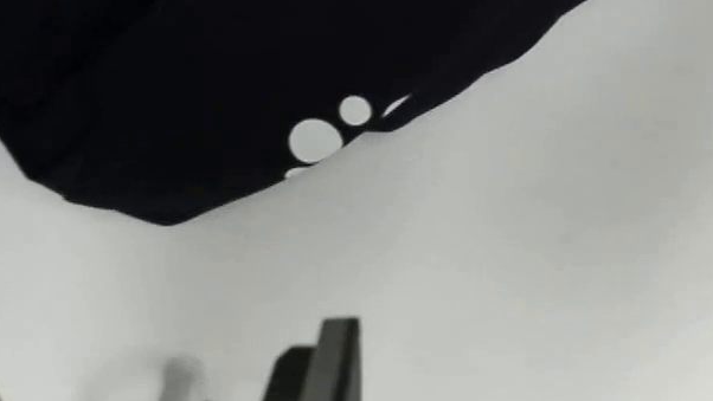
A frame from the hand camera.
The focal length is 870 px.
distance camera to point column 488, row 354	514 millimeters
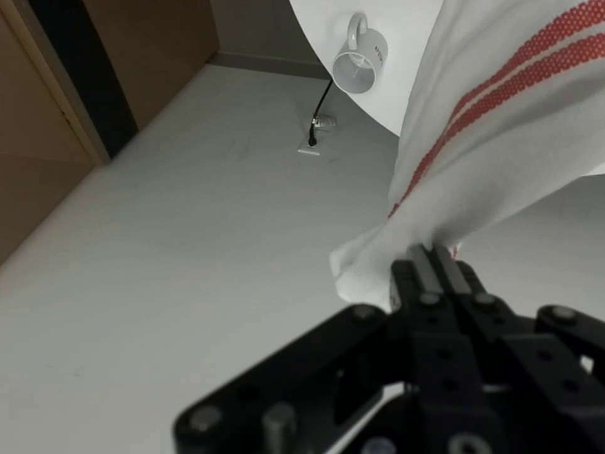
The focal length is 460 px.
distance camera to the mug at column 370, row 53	790 millimeters
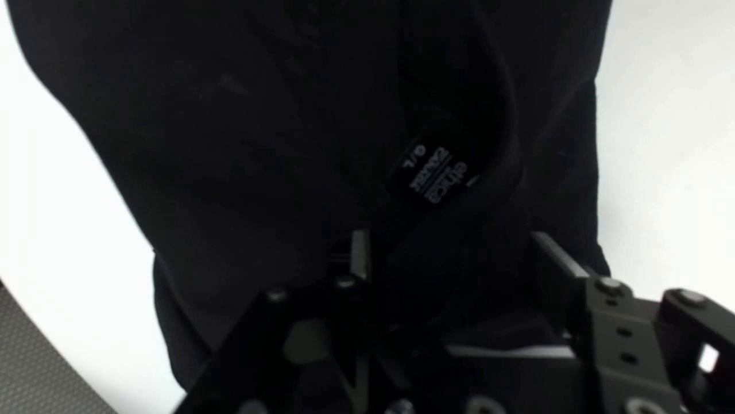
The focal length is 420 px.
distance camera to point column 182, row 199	140 millimeters
